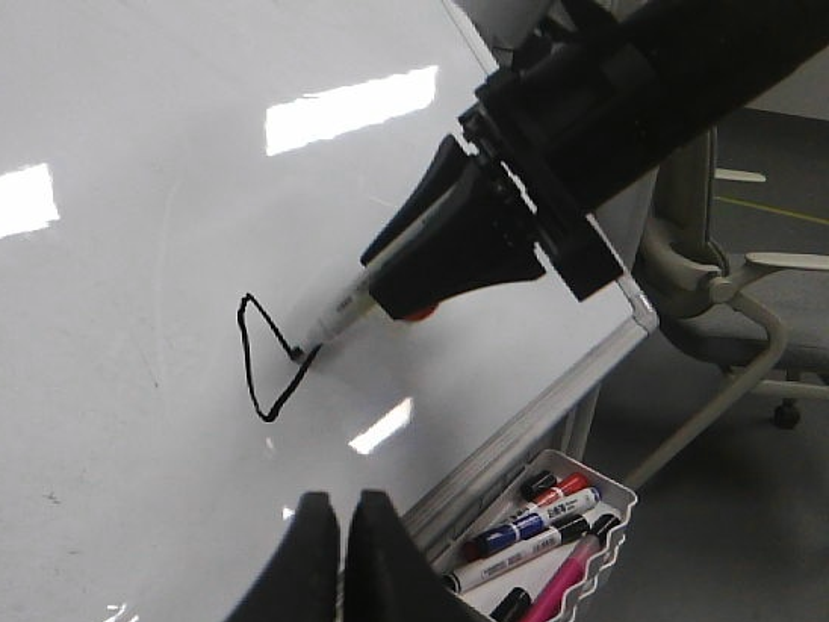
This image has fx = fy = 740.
Is the fingertip distance to the whiteboard at (80, 188) shorter than 0.4 metres?
yes

